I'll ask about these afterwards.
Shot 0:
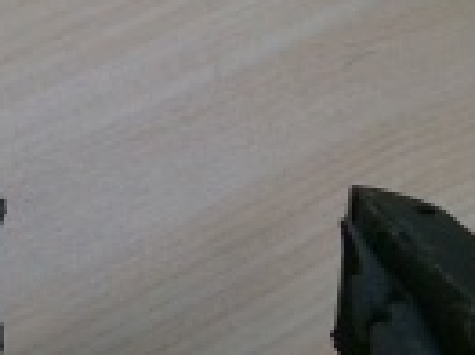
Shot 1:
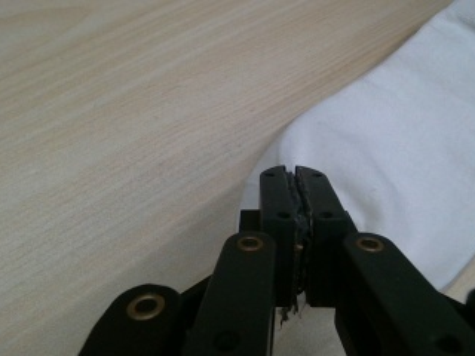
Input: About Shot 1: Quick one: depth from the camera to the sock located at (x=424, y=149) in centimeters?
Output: 12.9
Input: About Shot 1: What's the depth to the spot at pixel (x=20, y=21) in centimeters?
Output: 15.1
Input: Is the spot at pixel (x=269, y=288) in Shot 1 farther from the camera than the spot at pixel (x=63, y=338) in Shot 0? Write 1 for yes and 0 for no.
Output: 0
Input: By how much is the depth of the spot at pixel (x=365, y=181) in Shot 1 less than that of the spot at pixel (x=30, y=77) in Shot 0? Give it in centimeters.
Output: 2.6
